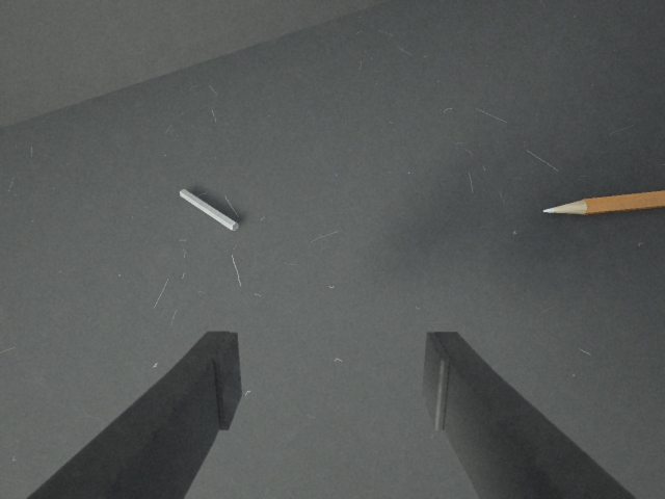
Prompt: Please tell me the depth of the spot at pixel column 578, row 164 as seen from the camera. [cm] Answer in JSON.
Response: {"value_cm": 19.2}

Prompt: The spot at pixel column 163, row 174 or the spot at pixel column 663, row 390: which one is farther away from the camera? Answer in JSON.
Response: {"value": "spot at pixel column 163, row 174"}

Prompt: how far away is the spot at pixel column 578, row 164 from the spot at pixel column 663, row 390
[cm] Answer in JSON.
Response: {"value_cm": 12.3}

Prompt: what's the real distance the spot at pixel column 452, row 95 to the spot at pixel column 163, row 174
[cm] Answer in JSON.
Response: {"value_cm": 23.1}

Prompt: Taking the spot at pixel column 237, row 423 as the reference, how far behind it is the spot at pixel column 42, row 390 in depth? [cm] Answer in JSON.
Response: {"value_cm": 2.7}

